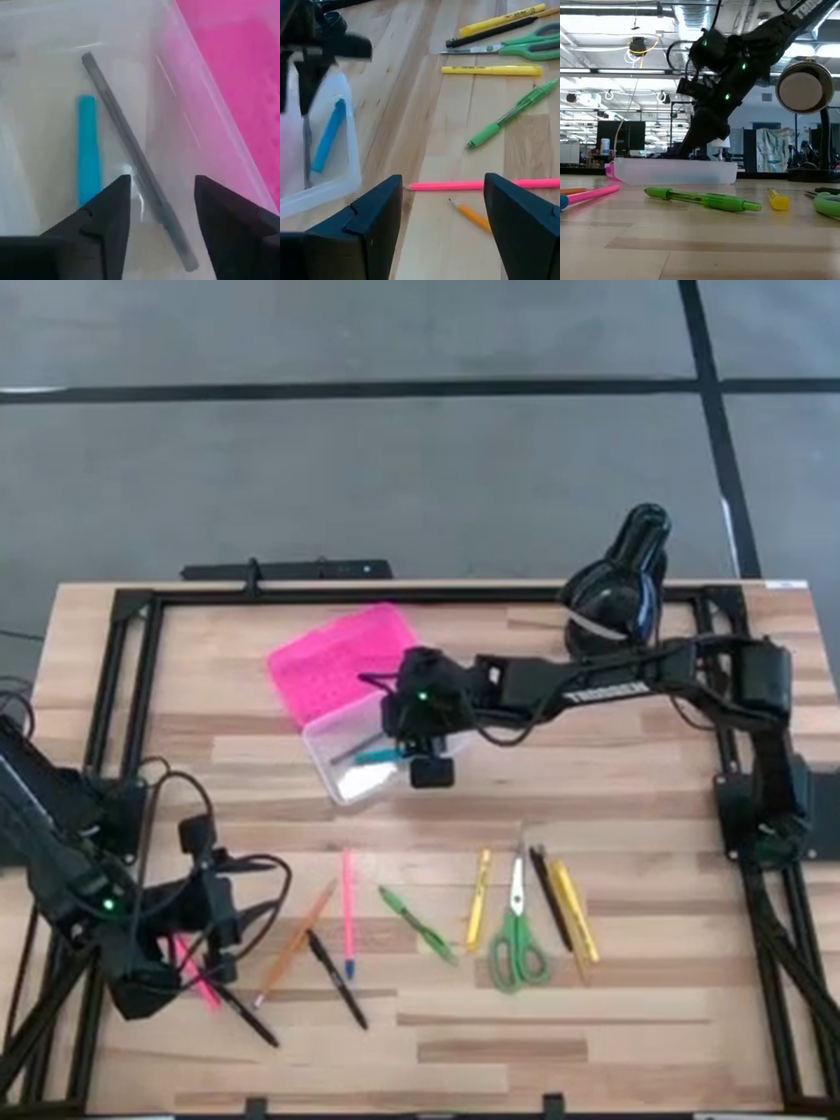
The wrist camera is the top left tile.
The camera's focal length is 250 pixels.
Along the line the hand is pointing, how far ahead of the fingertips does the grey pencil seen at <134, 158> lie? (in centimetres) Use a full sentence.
Moving straight along its axis, the tool tip reaches the level of the grey pencil seen at <134, 158> after 5.6 centimetres.

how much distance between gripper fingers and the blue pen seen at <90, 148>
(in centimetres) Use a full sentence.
Measured at the fingertips, my distance to the blue pen seen at <90, 148> is 5.7 centimetres.

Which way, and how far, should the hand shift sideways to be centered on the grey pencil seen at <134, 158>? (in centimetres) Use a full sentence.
The left/right displacement of the grey pencil seen at <134, 158> relative to the tool tip is 1.3 centimetres left.

